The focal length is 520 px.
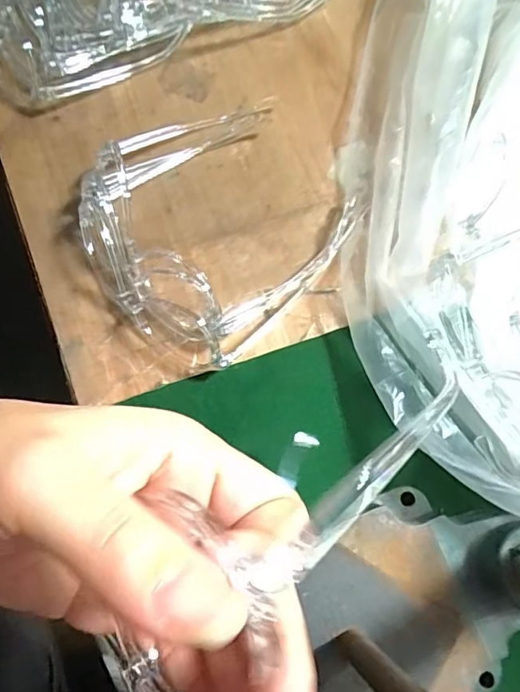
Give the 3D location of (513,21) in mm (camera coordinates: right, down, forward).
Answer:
(164, -211, 363)

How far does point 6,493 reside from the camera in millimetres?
104

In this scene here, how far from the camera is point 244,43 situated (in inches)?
16.26

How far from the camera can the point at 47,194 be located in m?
0.361

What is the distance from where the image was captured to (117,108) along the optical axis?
0.380 m

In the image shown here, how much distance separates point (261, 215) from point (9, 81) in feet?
0.690

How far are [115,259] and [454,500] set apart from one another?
0.256 m

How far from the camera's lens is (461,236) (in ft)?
1.070

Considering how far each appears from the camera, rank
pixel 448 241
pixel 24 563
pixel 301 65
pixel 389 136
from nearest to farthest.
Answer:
pixel 24 563 → pixel 448 241 → pixel 389 136 → pixel 301 65

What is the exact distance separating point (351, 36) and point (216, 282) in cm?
23.1

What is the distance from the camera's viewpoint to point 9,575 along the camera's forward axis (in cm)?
13.9

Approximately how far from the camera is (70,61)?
36.0 centimetres

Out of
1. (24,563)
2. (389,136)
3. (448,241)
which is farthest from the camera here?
(389,136)

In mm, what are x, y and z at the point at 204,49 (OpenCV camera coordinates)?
(-42, -225, 408)

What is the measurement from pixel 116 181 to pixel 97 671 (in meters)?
0.354

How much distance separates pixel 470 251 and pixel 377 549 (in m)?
0.182

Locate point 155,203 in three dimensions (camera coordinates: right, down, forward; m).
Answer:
(-0.073, -0.098, 0.365)

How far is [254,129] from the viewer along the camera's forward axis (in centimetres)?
38.4

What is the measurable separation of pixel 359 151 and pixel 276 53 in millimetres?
106

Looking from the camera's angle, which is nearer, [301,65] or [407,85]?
[407,85]

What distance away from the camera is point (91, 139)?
0.378 m

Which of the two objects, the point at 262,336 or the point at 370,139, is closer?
the point at 262,336
